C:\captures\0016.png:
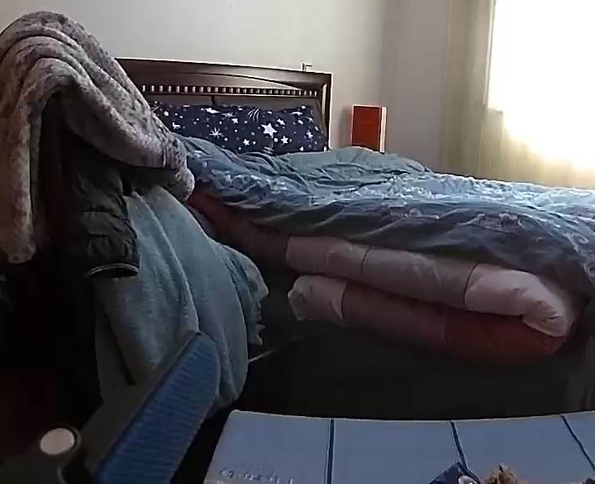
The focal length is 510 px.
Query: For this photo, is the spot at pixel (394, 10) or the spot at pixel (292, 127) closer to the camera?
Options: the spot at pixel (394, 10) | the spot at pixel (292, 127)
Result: the spot at pixel (292, 127)
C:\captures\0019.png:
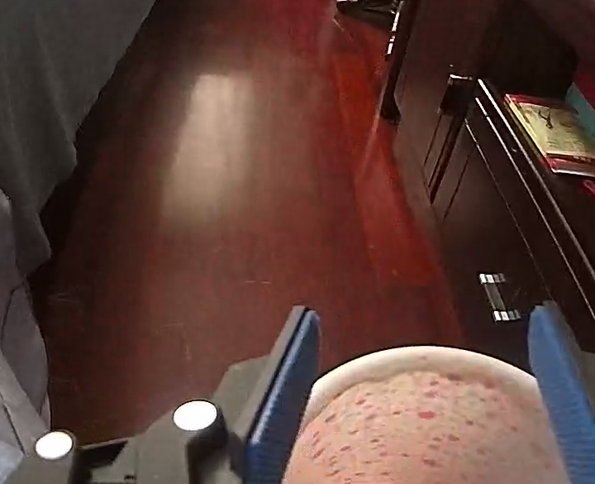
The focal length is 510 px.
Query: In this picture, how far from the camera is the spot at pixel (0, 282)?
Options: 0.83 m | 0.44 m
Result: 0.44 m
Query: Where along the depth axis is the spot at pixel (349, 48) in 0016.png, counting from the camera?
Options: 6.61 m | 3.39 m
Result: 3.39 m
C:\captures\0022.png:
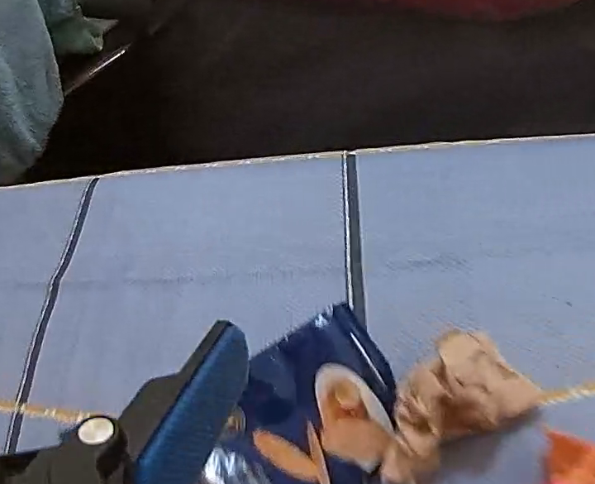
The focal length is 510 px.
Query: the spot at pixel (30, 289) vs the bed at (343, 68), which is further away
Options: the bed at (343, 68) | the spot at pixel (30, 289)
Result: the bed at (343, 68)
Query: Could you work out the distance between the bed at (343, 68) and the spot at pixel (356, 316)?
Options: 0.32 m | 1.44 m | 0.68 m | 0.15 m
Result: 0.32 m
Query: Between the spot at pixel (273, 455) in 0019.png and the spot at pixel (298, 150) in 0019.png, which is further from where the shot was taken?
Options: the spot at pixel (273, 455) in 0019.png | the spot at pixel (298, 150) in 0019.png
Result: the spot at pixel (298, 150) in 0019.png
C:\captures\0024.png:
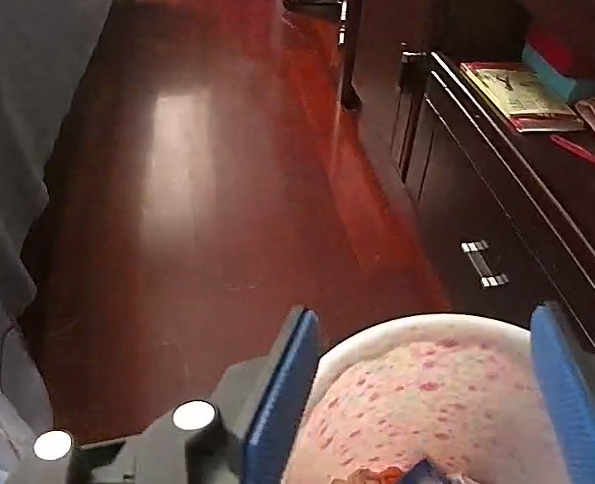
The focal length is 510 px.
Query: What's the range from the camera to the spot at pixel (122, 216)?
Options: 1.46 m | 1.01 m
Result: 1.01 m
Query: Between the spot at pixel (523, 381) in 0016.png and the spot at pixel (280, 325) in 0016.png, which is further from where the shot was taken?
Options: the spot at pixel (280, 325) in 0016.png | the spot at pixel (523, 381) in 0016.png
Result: the spot at pixel (280, 325) in 0016.png
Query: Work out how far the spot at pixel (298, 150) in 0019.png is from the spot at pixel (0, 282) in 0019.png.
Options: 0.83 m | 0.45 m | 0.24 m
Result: 0.83 m
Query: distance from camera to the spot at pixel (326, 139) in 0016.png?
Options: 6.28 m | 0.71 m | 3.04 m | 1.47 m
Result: 3.04 m
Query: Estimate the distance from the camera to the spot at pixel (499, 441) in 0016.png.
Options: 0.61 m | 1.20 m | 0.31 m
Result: 0.61 m
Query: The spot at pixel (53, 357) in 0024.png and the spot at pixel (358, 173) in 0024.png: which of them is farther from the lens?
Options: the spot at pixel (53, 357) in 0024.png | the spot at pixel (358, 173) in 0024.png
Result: the spot at pixel (358, 173) in 0024.png
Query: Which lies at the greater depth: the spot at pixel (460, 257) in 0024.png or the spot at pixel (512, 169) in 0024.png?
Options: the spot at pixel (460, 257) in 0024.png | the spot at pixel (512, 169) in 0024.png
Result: the spot at pixel (460, 257) in 0024.png
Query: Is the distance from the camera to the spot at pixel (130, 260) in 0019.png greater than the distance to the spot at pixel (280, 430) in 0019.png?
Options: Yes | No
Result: Yes
